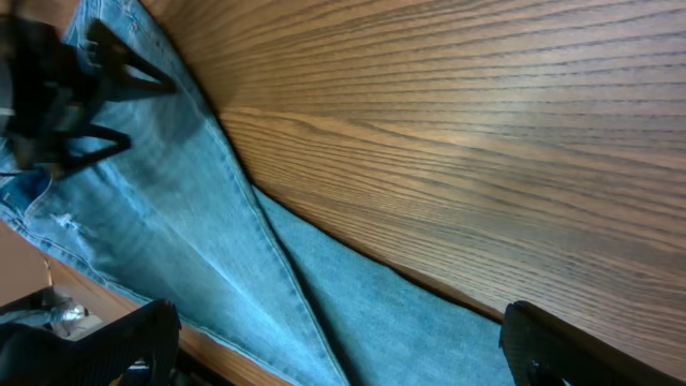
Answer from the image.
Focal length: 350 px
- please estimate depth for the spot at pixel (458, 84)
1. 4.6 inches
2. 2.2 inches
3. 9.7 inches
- 3.
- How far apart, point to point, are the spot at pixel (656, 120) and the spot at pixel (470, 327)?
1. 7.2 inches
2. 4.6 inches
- 1.
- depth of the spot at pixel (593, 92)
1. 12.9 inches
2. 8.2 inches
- 2.
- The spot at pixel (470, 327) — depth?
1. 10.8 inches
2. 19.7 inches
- 1.
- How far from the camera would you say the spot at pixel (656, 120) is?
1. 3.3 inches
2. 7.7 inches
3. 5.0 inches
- 2.
